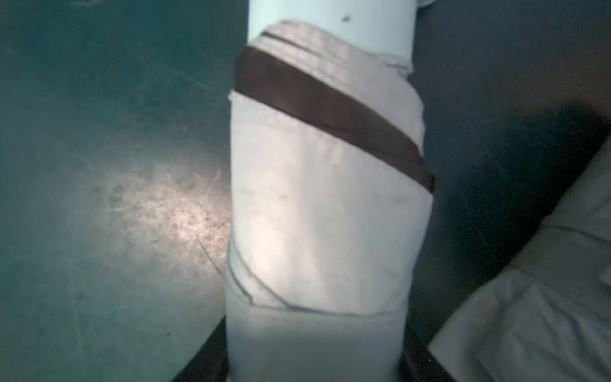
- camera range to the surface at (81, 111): 3.4 inches
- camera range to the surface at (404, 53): 2.4 inches
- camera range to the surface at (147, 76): 3.4 inches
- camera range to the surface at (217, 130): 3.6 inches
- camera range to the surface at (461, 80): 3.7 inches
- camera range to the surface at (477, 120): 3.8 inches
